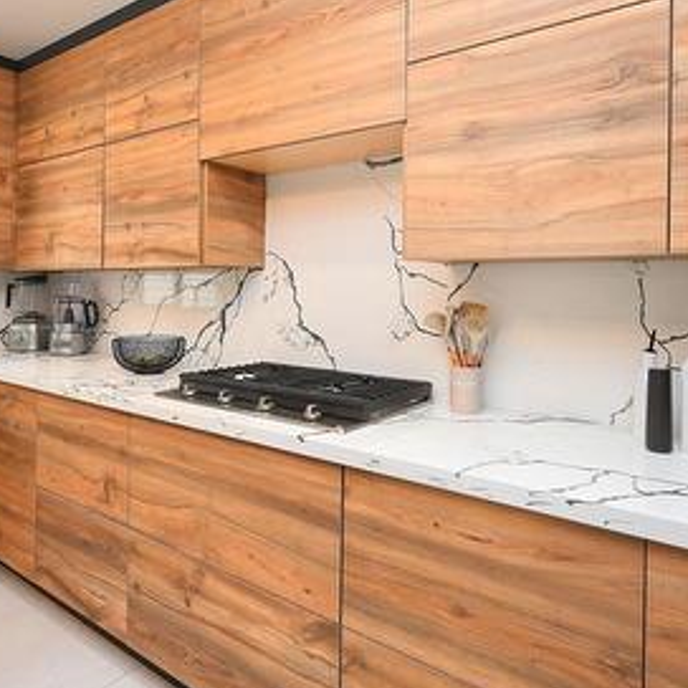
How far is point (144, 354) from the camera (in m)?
2.183
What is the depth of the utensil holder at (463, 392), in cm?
160.1
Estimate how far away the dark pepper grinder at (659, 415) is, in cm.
121.2
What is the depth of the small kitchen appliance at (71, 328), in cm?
280.1
